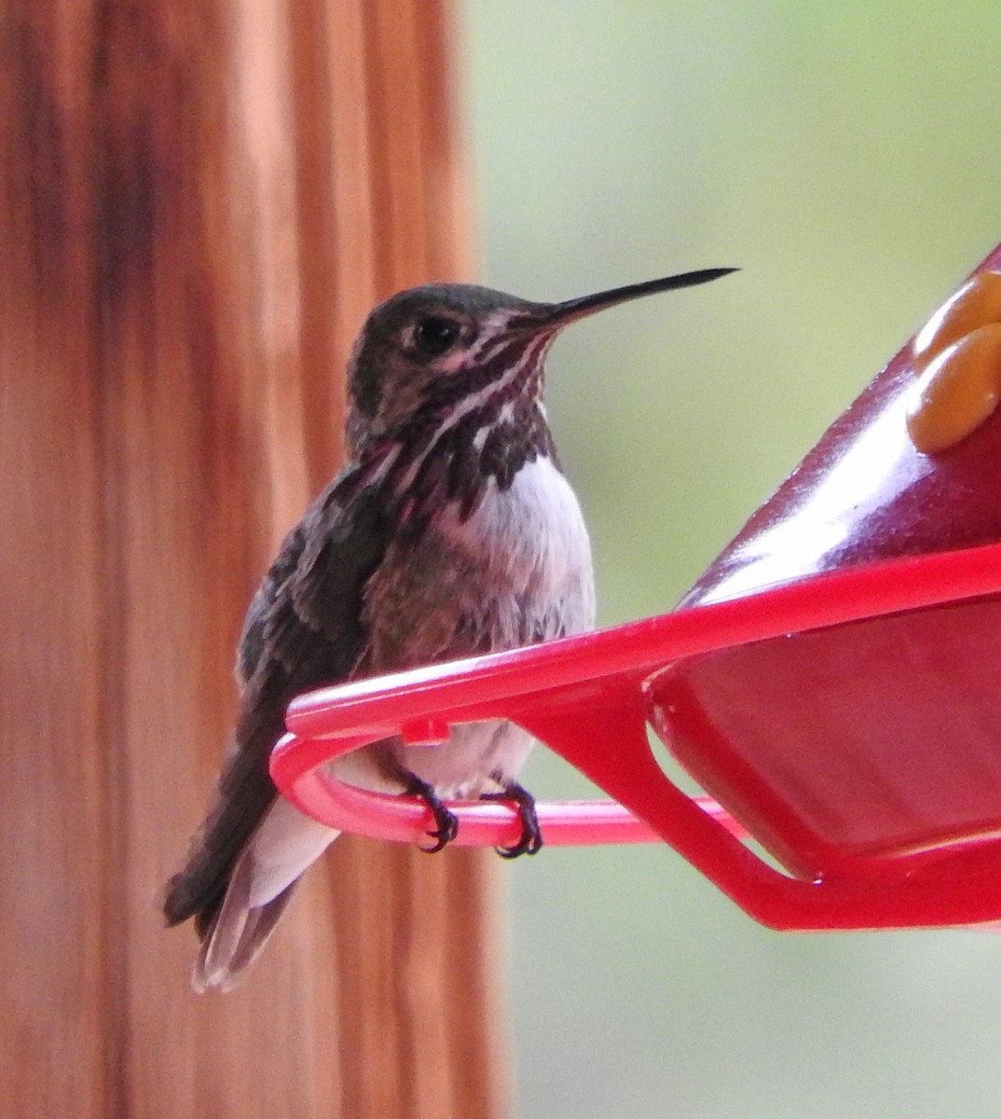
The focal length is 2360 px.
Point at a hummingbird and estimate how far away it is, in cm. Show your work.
Position in the image: (404, 587)
Edge pixels: (219, 985), (532, 302)
Apparent size = √((532 − 219)² + (985 − 302)²) = 751 px
Real size ≈ 5.8 cm
Depth = focal length × real size / apparent size = 2360 × 5.8 / 751 = 18.2 cm
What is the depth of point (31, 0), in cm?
19.6
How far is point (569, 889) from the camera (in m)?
0.238
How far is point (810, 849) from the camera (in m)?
0.134
